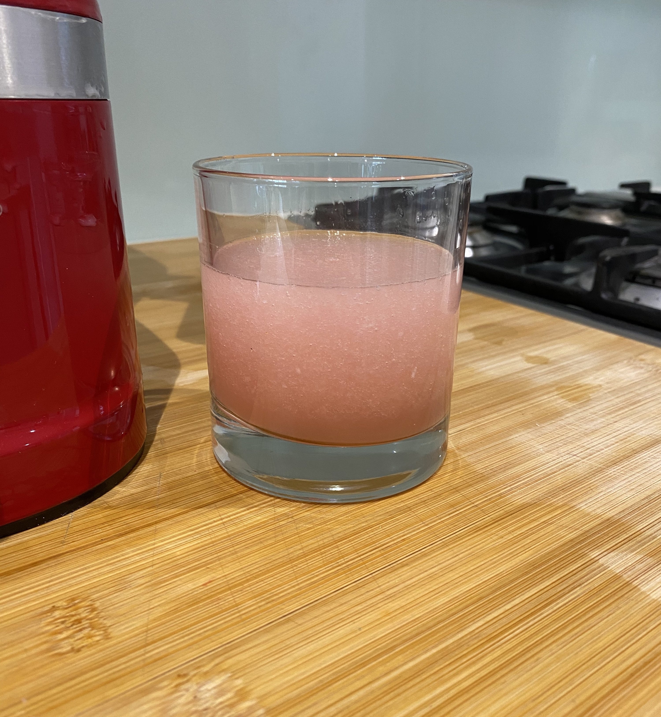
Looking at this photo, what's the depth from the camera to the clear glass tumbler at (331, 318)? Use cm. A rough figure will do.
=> About 29 cm.
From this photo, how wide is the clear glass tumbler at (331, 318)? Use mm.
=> About 78 mm across.
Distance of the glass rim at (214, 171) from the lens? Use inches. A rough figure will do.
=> 11 in.
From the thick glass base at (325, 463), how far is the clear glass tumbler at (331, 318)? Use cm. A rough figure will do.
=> Straight line: 5 cm.
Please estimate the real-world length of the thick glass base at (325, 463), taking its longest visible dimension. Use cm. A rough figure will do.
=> I'd guess 7 cm.
